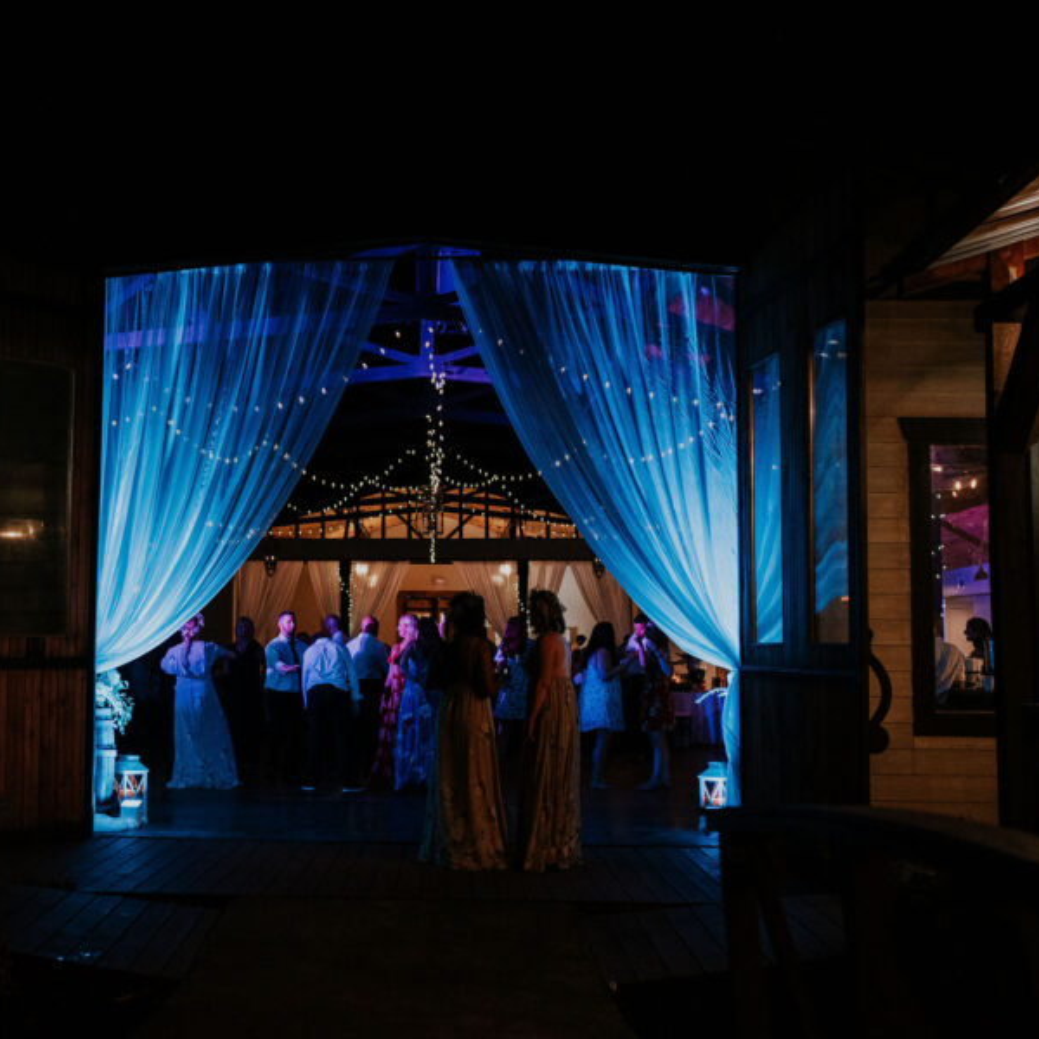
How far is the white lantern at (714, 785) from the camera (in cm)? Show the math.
Endpoints: (712, 761), (714, 810)
True size ~ 33.3 cm
Size in the image = sqrt((714 - 712)**2 + (810 - 761)**2) = 49 px
Focal length ~ 1330 px
Depth = focal length * true size / size in the image = 1330 * 33.3 / 49 = 903.9 cm
